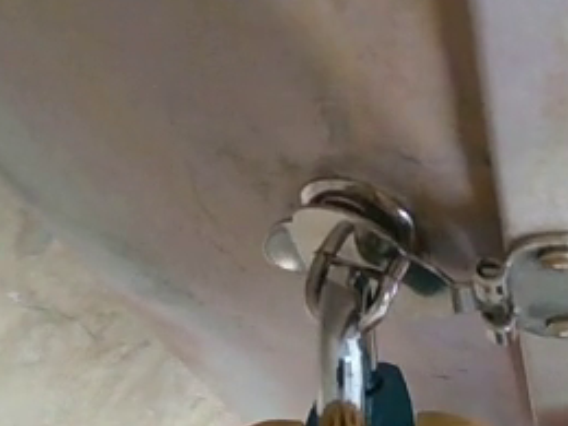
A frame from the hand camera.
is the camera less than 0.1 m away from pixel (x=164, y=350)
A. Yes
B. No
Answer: B. No
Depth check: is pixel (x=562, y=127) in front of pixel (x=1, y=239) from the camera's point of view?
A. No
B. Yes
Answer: B. Yes
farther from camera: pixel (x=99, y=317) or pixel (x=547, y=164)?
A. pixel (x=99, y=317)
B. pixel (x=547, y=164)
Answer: A. pixel (x=99, y=317)
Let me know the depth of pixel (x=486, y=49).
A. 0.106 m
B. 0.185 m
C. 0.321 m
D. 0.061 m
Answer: D. 0.061 m
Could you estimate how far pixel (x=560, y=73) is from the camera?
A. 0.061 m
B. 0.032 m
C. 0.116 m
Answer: A. 0.061 m
